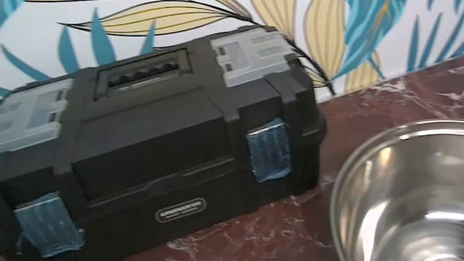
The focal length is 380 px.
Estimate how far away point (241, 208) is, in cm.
51.0
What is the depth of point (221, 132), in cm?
43.9
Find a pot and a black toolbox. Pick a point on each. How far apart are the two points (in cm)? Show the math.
Pot: at (458, 202), depth ≈ 45.6 cm
Black toolbox: at (124, 155), depth ≈ 41.3 cm
Gap in the image plane ≈ 39.0 cm
Depth gap = 45.6 − 41.3 = 4.3 cm
Distance = √(gap in the image plane² + depth gap²) = √(39.0² + 4.3²) = 39.2 cm
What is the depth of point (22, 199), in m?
0.40
